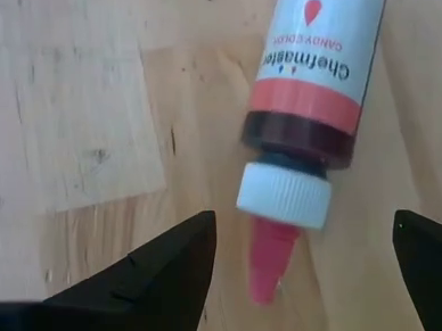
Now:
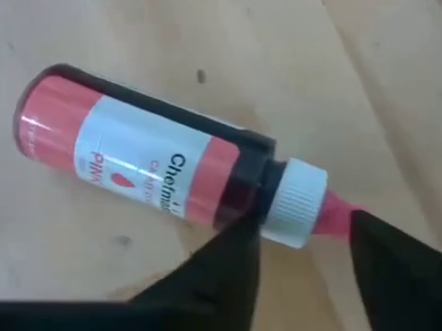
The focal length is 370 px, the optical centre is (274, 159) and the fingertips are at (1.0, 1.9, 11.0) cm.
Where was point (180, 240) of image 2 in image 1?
[162, 163]
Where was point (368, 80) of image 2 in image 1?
[386, 34]
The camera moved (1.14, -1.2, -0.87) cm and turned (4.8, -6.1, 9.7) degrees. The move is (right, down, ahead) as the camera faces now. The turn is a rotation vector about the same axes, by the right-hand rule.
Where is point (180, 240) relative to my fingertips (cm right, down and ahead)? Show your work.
Match in image 1: (162, 163)
Lens distortion: small
Corrected for the turn = (162, 163) rotated by (-4.8, 6.1, -9.7) degrees = (208, 209)
Parallax in y = 209 - 240 = -31 px
Pixels from centre = 209 - 159 = 50 px
Depth = (focal length * move down - pixels from centre * move ahead) / parallax = (370 * (-1.2) - 50 * (-0.87)) / (-31) = (-444 - (-43.5)) / (-31) = -400.5 / (-31) = 12.9 cm
Right of the camera = (x - centre x) * depth / focal length = (180 - 274) * 12.9 / 370 = -3.3 cm
Down from the camera = (y - centre y) * depth / focal length = (240 - 159) * 12.9 / 370 = 2.8 cm
From the fingertips = (right, down, depth) - fingertips = (-3.3, 2.8, 12.9) - (1.0, 1.9, 11.0) = (-4.3, 0.9, 1.9) cm
Is that point where the fingertips would close? maybe
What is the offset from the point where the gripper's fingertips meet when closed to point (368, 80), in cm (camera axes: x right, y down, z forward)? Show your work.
Match in image 1: (386, 34)
Lens distortion: small
Corrected for the turn = (386, 34) rotated by (-4.8, 6.1, -9.7) degrees = (406, 43)
Parallax in x = 406 - 368 = 38 px
Pixels from centre = 406 - 274 = 132 px
Depth = (focal length * move right - pixels from centre * move ahead) / parallax = (370 * 1.14 - 132 * (-0.87)) / 38 = (421.8 - (-114.84)) / 38 = 536.64 / 38 = 14.1 cm
Right of the camera = (x - centre x) * depth / focal length = (368 - 274) * 14.1 / 370 = 3.6 cm
Down from the camera = (y - centre y) * depth / focal length = (80 - 159) * 14.1 / 370 = -3.0 cm
From the fingertips = (right, down, depth) - fingertips = (3.6, -3.0, 14.1) - (1.0, 1.9, 11.0) = (2.6, -4.9, 3.1) cm
Is that point where the fingertips would close? no
